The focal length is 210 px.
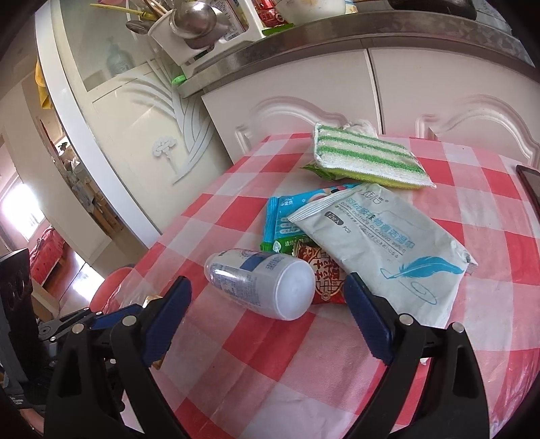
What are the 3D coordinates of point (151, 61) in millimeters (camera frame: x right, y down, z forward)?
(-316, -431, 369)

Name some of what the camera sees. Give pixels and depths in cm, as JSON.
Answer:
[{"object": "white plastic bottle", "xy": [260, 287], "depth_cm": 11.1}]

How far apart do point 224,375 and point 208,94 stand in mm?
536

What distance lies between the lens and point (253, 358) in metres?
0.127

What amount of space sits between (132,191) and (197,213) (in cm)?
28.2

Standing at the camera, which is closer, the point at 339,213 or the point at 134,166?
the point at 339,213

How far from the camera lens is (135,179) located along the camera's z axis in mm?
444

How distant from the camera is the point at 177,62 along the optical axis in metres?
0.340

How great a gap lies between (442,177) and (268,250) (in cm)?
21.9

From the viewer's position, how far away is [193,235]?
265 mm

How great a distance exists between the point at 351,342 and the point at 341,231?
0.260 feet

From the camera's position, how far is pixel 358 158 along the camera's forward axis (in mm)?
173

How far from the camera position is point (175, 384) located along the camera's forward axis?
12.2 centimetres

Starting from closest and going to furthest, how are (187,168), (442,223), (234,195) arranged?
(442,223), (234,195), (187,168)

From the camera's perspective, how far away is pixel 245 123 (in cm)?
44.5

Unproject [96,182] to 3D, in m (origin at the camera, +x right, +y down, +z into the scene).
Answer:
(-0.378, -0.083, 0.335)

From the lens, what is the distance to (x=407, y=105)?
232 mm

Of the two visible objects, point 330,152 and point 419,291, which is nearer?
point 419,291
